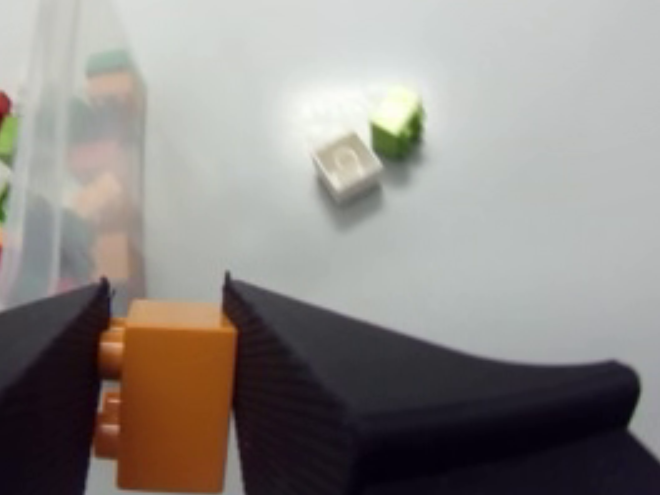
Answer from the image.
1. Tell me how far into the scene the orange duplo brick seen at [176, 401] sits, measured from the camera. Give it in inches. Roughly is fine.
4 inches
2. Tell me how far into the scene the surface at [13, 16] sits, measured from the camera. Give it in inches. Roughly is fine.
13 inches
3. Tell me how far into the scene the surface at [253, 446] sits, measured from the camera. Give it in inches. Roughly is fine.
3 inches
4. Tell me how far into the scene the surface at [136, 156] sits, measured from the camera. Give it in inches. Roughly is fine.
14 inches
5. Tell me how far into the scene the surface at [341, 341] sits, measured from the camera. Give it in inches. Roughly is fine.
3 inches
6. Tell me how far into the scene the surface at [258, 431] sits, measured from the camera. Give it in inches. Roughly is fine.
3 inches
